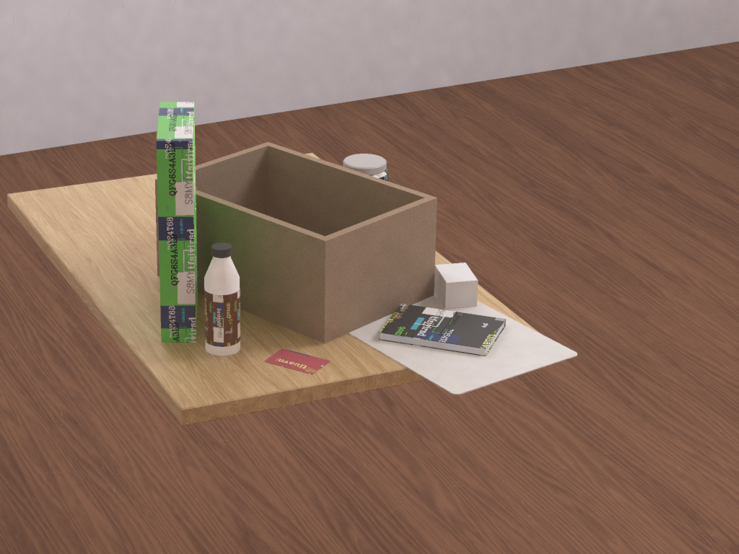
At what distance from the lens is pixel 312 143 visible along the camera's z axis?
6.159 meters

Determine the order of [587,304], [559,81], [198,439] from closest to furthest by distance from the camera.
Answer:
[198,439]
[587,304]
[559,81]

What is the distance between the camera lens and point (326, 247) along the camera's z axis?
3.022 m

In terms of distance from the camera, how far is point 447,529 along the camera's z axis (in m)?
4.016

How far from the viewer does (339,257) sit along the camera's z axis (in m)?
3.052

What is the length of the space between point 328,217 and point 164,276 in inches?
16.35

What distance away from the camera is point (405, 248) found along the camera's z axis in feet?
10.397

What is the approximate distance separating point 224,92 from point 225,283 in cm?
337.1

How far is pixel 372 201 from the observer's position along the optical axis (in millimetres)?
3276

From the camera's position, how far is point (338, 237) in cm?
303.6

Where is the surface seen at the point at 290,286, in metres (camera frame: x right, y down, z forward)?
(-0.122, 0.014, 3.099)

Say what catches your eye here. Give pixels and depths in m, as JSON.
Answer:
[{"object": "box", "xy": [455, 286], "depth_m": 3.199}]

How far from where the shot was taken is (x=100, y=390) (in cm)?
456.4

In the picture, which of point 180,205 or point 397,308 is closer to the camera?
point 180,205

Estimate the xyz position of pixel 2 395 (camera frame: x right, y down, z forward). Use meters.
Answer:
(-0.830, 0.269, 4.532)

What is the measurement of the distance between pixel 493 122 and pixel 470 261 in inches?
45.87

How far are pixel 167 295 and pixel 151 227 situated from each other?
0.490 m

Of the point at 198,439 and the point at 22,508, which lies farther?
the point at 198,439
